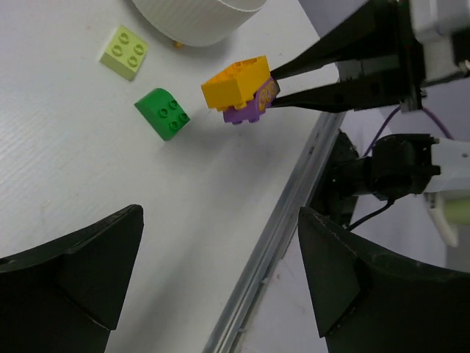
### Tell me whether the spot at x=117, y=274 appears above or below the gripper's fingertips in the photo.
In the photo, the spot at x=117, y=274 is below the gripper's fingertips.

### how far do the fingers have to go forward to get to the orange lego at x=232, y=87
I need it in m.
Around 0.104 m forward.

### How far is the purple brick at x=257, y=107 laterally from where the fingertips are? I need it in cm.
About 2.7 cm right.

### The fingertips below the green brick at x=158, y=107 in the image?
Yes.

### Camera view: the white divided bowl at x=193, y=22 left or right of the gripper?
That's left.

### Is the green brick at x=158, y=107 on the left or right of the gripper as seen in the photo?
I'm going with left.

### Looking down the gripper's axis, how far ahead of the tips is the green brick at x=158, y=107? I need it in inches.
6.2 in forward.

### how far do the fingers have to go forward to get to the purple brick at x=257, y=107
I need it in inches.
Approx. 4.3 in.

